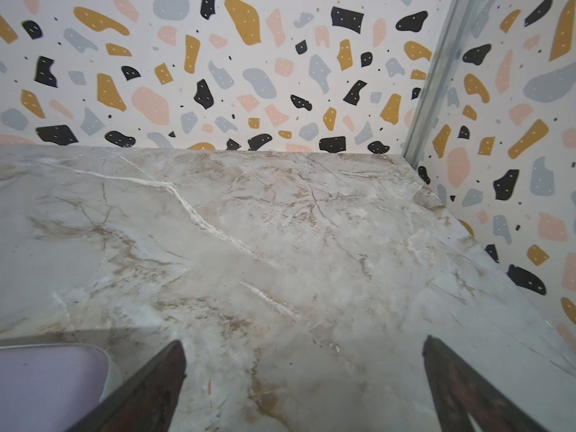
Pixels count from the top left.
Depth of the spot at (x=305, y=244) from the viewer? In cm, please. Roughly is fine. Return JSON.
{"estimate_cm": 28}
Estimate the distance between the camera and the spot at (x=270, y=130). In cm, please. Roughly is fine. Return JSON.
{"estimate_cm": 47}
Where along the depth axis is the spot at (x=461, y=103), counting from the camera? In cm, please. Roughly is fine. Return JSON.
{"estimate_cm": 36}
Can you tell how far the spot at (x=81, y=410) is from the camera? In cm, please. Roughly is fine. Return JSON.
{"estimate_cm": 17}
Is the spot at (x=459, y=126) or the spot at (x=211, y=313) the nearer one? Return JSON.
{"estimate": "spot at (x=211, y=313)"}
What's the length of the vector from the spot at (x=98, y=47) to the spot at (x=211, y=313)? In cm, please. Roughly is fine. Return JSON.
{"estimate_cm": 42}
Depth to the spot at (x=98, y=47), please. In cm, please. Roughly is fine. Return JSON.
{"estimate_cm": 39}
